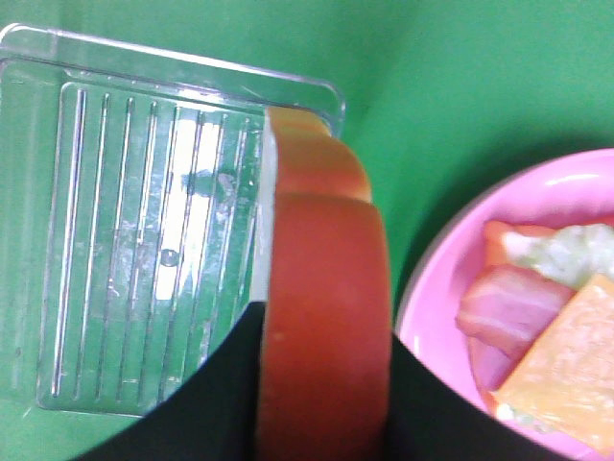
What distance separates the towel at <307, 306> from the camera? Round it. The camera can't see the towel from here.
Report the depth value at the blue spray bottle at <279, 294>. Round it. I don't see any blue spray bottle in this image.
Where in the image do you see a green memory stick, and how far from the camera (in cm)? No green memory stick in view, so I can't say.
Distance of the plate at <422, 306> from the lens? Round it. In this image, the depth of the plate at <422, 306> is roughly 24 cm.
